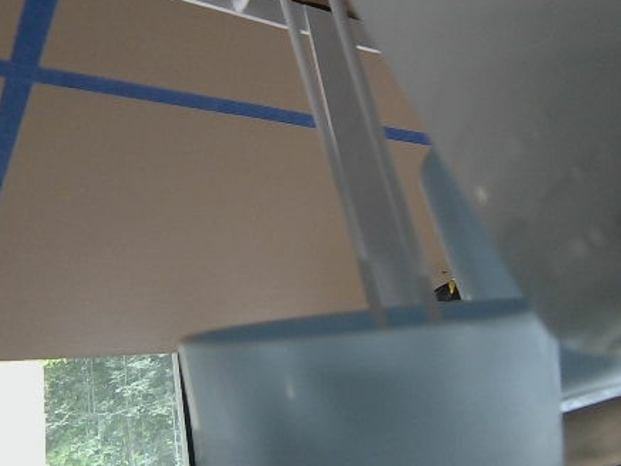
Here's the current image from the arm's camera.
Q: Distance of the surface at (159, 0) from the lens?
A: Roughly 23.0 cm.
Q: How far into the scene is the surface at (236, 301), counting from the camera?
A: It's roughly 54.7 cm from the lens.
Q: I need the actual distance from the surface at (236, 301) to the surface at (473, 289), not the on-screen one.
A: 36.9 cm
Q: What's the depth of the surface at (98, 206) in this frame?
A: Estimated at 35.8 cm.
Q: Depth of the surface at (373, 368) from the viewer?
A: 9.0 cm or so.
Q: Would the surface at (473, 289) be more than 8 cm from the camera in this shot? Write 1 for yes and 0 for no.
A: 1
